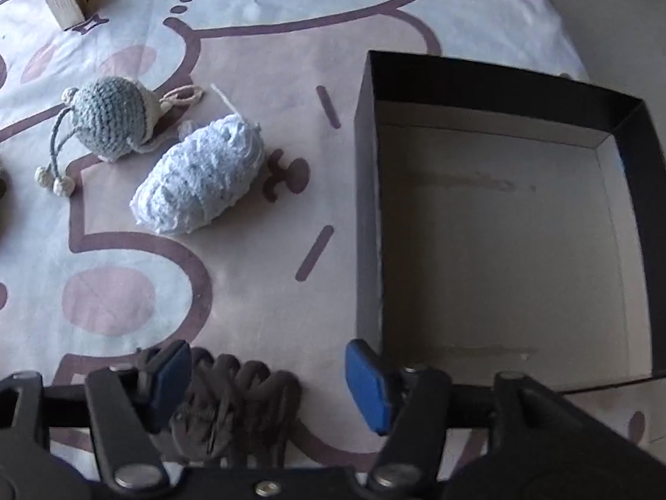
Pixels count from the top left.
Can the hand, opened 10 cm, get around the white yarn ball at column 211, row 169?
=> Yes.
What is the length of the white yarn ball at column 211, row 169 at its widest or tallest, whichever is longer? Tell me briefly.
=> around 8.4 cm
